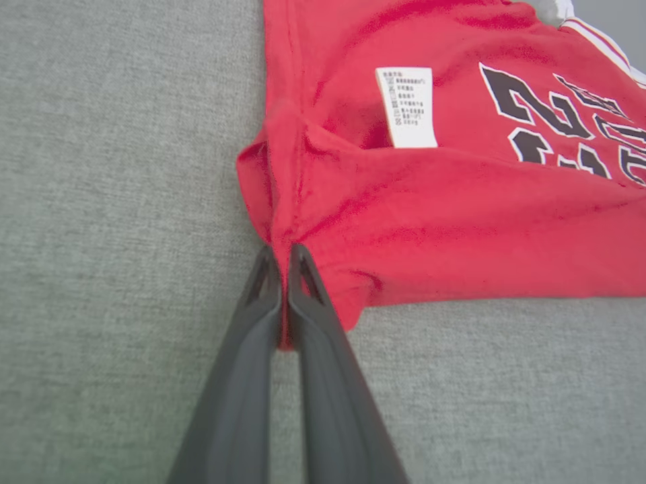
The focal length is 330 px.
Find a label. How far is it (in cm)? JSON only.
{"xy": [406, 107], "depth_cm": 13.9}
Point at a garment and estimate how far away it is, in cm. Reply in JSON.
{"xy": [470, 215], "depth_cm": 14.4}
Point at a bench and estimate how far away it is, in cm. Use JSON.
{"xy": [31, 235], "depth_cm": 9.8}
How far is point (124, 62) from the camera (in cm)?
13.2
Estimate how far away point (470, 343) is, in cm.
12.6
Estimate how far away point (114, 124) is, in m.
0.119
